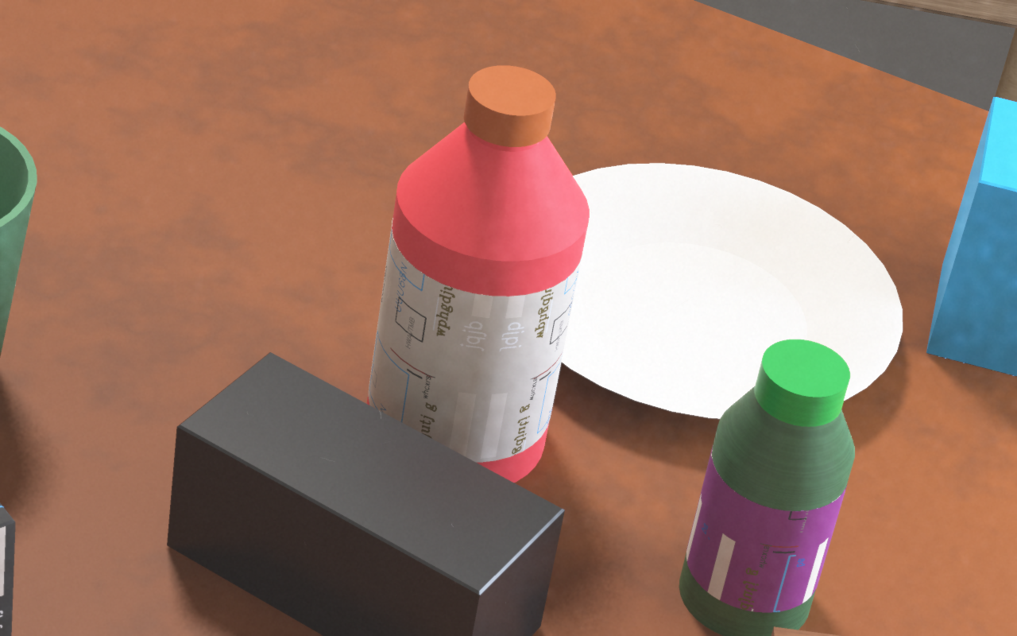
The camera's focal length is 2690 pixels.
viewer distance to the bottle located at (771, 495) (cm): 90.0
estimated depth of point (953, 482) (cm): 102.5
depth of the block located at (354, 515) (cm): 88.1
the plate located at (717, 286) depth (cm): 109.4
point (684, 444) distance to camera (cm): 102.0
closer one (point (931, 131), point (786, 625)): point (786, 625)
